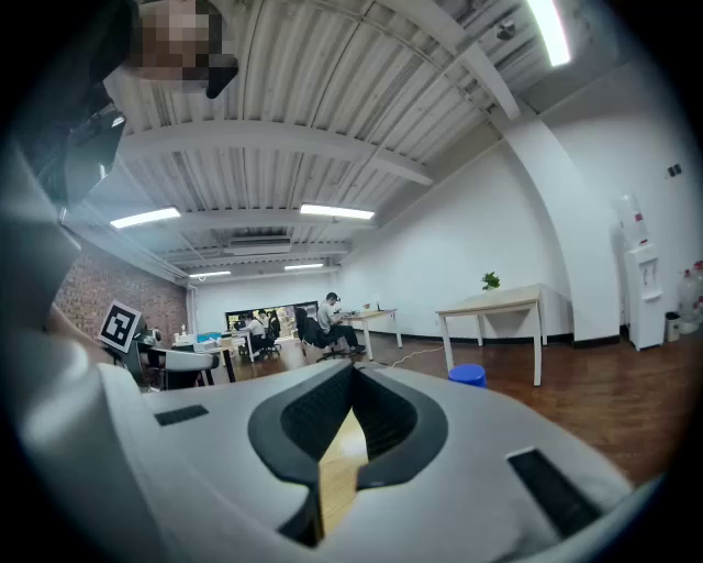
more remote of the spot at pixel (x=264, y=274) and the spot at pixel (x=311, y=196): the spot at pixel (x=264, y=274)
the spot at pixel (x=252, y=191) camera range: 2.26 m
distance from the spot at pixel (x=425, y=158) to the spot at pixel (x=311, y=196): 2.05 m
